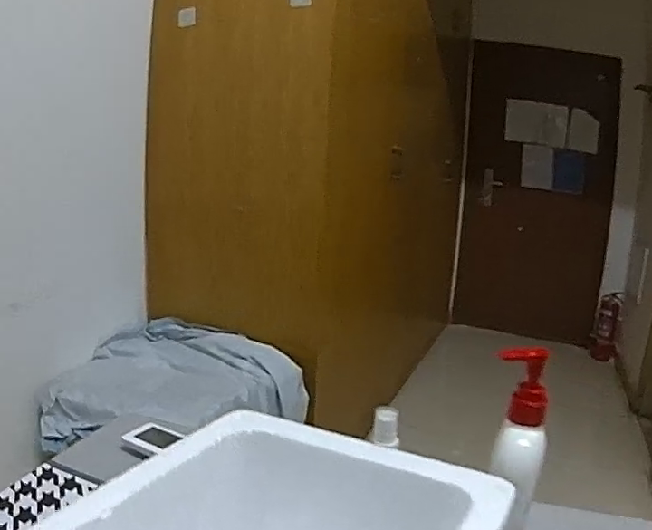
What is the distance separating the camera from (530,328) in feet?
12.35

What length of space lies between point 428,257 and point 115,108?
1.92 m

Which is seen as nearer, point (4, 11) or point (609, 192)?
point (4, 11)

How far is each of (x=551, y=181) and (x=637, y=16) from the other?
1419 mm

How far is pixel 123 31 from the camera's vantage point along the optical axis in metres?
1.47

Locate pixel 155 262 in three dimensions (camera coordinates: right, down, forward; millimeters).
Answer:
(-535, -21, 1702)

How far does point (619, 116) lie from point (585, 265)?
1081 mm

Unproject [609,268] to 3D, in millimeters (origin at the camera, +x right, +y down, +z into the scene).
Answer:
(1952, -52, 3499)

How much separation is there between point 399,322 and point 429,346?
96.7 cm

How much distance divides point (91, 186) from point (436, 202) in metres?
2.02

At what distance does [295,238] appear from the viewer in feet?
4.96

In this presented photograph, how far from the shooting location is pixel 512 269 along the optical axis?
3766 millimetres

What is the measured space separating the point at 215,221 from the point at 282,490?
135.1 centimetres

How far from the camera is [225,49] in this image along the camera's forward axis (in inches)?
59.16

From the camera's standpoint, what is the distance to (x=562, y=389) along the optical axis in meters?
2.84

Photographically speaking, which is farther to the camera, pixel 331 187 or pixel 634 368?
pixel 634 368

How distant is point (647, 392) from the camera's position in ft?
8.12

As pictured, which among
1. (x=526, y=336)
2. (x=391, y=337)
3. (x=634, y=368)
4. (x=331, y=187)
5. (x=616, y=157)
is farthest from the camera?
(x=526, y=336)

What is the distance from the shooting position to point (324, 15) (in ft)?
4.55

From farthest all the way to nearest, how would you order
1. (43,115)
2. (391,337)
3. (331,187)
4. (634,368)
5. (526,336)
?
(526,336) → (634,368) → (391,337) → (331,187) → (43,115)

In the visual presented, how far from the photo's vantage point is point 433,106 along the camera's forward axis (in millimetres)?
2662

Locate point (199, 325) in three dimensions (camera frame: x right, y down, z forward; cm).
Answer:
(-38.9, 18.1, 167.8)

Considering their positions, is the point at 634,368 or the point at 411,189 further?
the point at 634,368
